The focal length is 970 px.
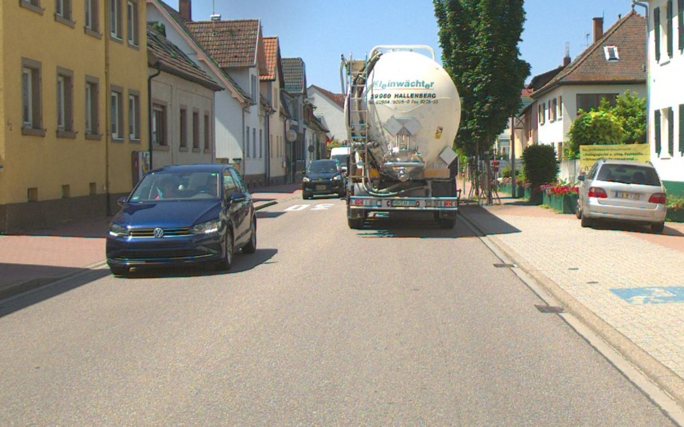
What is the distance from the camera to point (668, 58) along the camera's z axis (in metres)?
33.5

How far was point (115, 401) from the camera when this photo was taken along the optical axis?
662 cm

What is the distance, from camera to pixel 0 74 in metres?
20.8

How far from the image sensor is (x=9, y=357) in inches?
333

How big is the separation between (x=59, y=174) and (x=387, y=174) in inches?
336

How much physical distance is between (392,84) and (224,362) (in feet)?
42.0

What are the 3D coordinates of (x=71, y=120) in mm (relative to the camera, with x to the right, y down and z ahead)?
(-6755, -2238, 24941)

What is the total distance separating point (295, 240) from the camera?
19865mm

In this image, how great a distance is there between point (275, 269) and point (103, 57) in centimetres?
1502

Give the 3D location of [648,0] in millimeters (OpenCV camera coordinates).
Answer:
(11784, -7795, 36356)

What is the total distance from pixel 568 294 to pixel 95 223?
16205 mm

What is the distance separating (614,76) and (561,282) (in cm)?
4832

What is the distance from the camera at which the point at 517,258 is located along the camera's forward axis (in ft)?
51.1

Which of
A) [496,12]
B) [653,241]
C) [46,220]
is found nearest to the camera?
[653,241]

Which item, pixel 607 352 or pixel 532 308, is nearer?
pixel 607 352

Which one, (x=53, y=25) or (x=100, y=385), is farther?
(x=53, y=25)

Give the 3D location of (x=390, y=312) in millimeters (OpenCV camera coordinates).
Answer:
(515, 993, 10280)

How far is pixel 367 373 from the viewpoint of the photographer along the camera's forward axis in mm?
7277

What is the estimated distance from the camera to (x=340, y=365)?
7.61 metres

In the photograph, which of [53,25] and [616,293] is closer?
[616,293]

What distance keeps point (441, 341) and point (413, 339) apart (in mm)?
348

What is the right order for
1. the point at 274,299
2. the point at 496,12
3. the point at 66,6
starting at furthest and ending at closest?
the point at 496,12
the point at 66,6
the point at 274,299

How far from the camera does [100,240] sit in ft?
67.3
